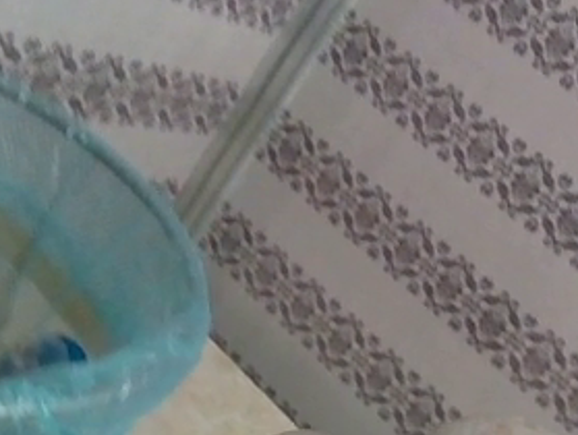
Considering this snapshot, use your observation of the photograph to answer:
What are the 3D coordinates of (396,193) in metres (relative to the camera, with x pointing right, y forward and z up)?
(0.117, 0.872, 0.026)

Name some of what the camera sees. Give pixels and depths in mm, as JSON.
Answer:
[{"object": "light-blue bag", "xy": [139, 293], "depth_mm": 383}]

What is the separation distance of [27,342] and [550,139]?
561 mm

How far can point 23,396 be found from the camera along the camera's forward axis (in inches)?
10.48

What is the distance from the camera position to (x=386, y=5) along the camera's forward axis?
2.847 feet

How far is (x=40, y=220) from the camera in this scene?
1.397 ft

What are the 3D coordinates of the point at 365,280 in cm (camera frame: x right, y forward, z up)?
(8.6, 89.6, -6.9)

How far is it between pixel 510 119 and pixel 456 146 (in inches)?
2.50

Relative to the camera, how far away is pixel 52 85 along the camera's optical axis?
720mm

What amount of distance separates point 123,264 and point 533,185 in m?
0.514

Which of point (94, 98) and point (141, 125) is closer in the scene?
point (94, 98)

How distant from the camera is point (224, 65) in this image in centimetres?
87.1

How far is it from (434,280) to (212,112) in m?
0.302

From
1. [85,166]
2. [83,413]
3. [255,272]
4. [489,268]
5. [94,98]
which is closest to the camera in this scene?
[83,413]

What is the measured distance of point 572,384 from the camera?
30.85 inches

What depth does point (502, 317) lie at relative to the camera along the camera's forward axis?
818 mm

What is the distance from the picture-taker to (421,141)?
2.806 feet

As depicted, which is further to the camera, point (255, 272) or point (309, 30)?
point (255, 272)
